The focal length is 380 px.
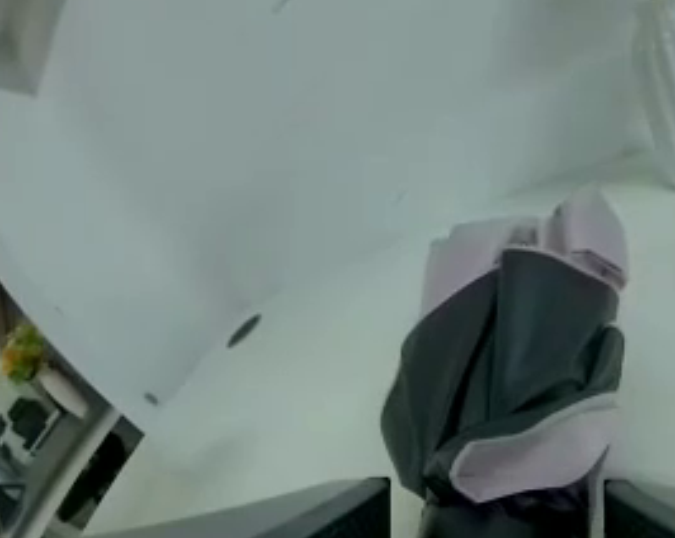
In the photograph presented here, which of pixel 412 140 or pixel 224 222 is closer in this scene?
pixel 412 140

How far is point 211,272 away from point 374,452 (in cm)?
57.7

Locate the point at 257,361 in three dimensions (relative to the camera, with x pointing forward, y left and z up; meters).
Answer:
(0.453, 0.094, -0.103)

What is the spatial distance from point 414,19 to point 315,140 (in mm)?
174

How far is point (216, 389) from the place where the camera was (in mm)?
470

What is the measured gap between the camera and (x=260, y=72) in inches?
16.76

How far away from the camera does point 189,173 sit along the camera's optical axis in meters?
0.588

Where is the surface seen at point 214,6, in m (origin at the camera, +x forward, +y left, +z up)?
(0.405, 0.153, 0.283)

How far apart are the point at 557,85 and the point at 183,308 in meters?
0.765

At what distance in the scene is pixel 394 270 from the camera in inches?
15.92

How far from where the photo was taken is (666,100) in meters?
0.153

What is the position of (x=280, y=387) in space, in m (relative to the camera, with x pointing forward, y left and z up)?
(0.355, 0.055, -0.105)

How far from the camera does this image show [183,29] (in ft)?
1.453

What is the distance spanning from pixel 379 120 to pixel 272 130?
0.141 metres

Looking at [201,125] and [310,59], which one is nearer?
[310,59]

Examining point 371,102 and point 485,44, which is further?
point 371,102

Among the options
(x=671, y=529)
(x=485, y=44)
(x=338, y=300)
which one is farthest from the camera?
(x=338, y=300)

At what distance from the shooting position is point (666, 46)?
13.9 cm

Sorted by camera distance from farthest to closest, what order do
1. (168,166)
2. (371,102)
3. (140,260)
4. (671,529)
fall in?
(140,260) > (168,166) > (371,102) > (671,529)

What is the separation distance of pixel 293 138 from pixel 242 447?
0.326m

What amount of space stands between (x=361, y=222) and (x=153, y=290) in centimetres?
51.1

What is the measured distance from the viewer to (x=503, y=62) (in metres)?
0.289

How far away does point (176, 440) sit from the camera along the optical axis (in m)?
0.433
